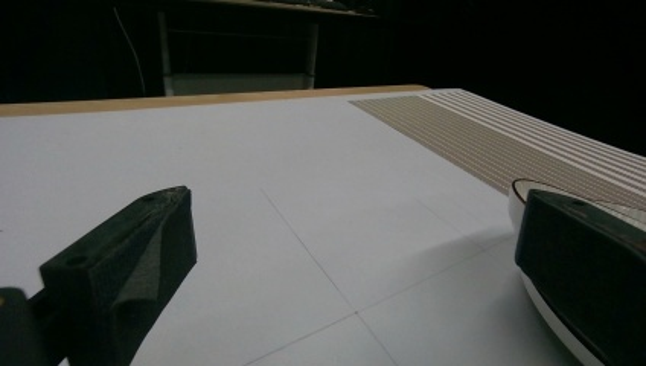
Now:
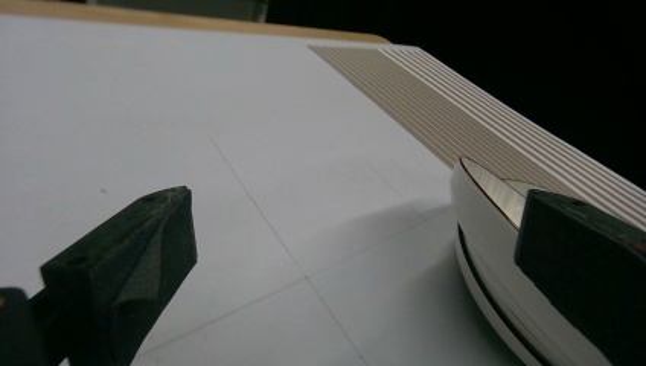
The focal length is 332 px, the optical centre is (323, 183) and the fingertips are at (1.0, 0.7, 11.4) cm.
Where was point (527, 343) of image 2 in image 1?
out of view
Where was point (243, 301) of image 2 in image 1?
[291, 337]
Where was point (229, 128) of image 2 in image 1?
[276, 178]
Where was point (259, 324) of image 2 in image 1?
[308, 360]
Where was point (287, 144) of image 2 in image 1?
[332, 187]
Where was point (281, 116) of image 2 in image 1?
[325, 164]
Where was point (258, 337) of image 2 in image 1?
out of view
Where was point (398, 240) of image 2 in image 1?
[456, 272]
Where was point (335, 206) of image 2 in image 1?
[385, 242]
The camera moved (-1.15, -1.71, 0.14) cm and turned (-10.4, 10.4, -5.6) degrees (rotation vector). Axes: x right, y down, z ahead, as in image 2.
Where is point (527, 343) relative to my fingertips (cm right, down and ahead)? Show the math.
Same point in image 1: out of view, so can't triangulate
Estimated depth ≈ 16.2 cm
Right of the camera ≈ 10.1 cm
Down from the camera ≈ 7.9 cm
Offset = (right, down, depth) − fingertips = (10.1, 7.9, 16.2) − (1.0, 0.7, 11.4) = (9.1, 7.2, 4.8) cm
Is that point where the fingertips would close? no
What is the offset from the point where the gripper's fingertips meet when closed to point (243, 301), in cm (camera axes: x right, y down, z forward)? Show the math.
Same point in image 1: (291, 337)
Lens distortion: small
Corrected for the turn = (291, 337) rotated by (10.4, -10.4, 5.6) degrees = (221, 266)
Shift in y = 266 − 301 = -35 px
Pixels from centre = 266 − 183 = 83 px
Depth = (focal length × move down − pixels from centre × move ahead) ÷ shift = (332 × (-1.71) − 83 × 0.14) ÷ (-35) = (-567.72 − 11.62) ÷ (-35) = -579.34 ÷ (-35) = 16.6 cm
Right of the camera = (x − centre x) × depth ÷ focal length = (243 − 323) × 16.6 ÷ 332 = -4.0 cm
Down from the camera = (y − centre y) × depth ÷ focal length = (301 − 183) × 16.6 ÷ 332 = 5.9 cm
Offset = (right, down, depth) − fingertips = (-4.0, 5.9, 16.6) − (1.0, 0.7, 11.4) = (-5.0, 5.2, 5.2) cm
Is that point where the fingertips would close? no
